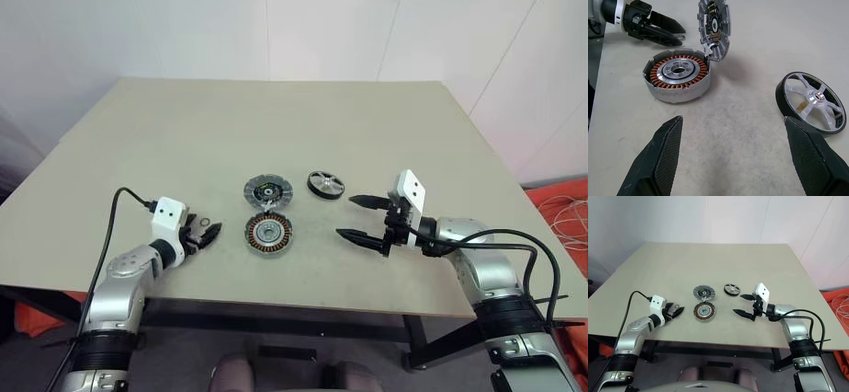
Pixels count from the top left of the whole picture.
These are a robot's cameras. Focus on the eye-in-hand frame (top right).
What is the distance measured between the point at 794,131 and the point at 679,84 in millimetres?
124

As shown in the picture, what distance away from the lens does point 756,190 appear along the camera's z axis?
121mm

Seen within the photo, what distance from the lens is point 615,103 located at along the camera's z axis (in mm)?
182

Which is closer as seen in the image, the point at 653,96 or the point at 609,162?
the point at 609,162

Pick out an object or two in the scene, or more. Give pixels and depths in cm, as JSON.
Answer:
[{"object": "rotor", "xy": [811, 106], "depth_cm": 15.2}]

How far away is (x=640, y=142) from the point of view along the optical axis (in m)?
0.148

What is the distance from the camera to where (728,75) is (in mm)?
222

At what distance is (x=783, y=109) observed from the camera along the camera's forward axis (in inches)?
5.92

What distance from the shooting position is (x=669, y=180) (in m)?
0.076

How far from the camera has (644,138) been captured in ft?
0.495

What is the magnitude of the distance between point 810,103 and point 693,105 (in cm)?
12.0

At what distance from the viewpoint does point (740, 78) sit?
217 millimetres

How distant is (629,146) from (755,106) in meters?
0.132

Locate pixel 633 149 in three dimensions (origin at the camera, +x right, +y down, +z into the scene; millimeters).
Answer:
(-75, 46, 142)

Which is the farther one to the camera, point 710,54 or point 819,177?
point 710,54

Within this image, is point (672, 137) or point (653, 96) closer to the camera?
point (672, 137)

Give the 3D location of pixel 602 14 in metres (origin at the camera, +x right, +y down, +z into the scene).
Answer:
(-0.180, -0.129, 0.249)

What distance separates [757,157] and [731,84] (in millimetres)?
97
